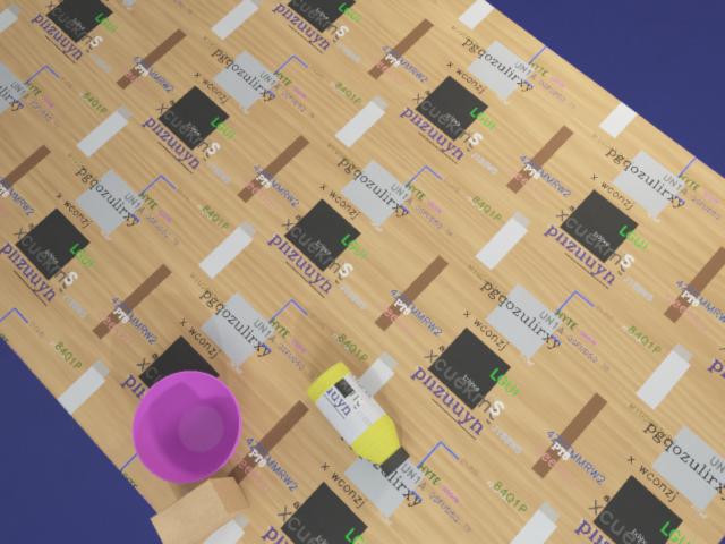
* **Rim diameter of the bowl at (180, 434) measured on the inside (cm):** 10.2
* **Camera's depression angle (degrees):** 74
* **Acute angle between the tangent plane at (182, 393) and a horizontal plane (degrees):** 55
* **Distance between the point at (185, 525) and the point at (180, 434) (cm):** 12.7
